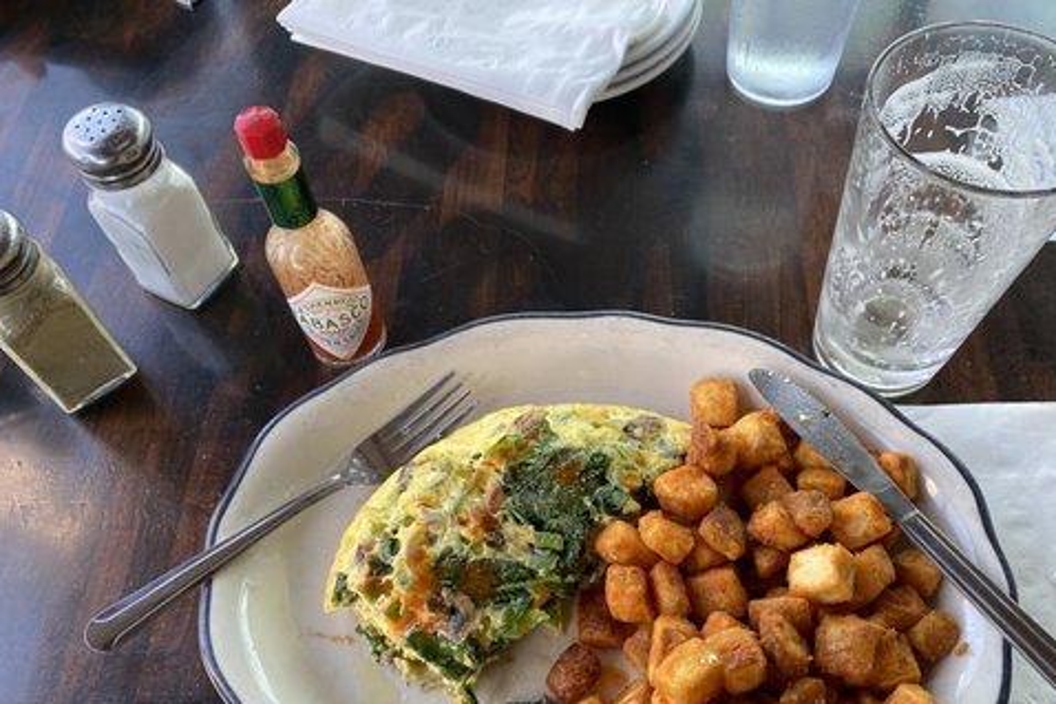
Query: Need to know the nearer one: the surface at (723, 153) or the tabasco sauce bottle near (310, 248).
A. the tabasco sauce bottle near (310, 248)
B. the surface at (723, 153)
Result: A
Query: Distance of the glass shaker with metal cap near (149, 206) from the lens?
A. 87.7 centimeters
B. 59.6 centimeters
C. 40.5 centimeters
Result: B
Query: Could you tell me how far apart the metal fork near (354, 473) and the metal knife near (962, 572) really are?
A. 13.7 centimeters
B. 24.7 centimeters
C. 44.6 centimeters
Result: B
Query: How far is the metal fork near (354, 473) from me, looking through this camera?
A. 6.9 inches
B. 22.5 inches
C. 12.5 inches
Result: B
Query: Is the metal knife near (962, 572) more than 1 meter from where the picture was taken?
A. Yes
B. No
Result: B
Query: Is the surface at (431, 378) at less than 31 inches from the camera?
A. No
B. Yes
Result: B
